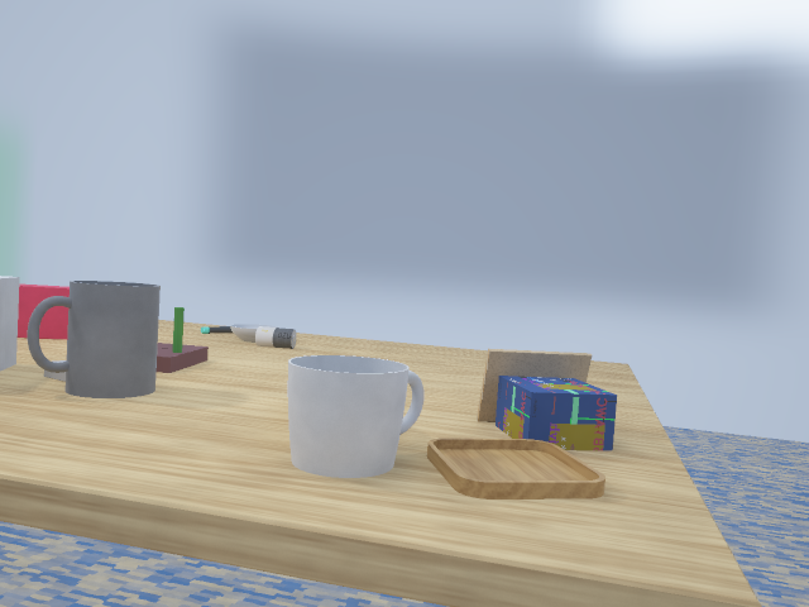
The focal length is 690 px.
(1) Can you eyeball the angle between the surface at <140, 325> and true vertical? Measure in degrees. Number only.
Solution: 0
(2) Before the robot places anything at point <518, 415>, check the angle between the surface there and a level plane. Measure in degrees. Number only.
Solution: 90
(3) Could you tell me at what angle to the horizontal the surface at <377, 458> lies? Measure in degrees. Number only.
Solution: 82
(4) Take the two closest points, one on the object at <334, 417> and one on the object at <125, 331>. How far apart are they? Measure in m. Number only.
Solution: 0.24
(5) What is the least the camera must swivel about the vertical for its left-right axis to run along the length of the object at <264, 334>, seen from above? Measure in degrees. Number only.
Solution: 8
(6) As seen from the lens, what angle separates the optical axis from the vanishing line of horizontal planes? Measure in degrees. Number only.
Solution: 3
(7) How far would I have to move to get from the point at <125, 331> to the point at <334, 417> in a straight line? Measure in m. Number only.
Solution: 0.31
